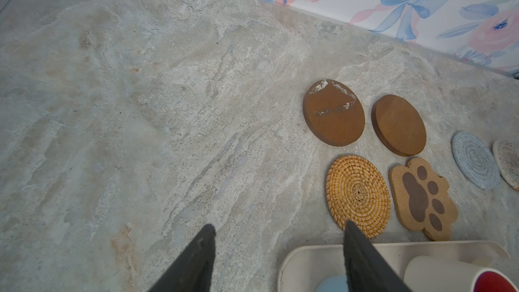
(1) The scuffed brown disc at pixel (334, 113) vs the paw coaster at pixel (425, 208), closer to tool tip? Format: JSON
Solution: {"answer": "scuffed brown disc"}
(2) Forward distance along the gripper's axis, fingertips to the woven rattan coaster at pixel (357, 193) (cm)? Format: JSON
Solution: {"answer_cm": 14.8}
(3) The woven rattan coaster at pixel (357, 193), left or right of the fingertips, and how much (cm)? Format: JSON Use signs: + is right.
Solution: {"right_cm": 12.0}
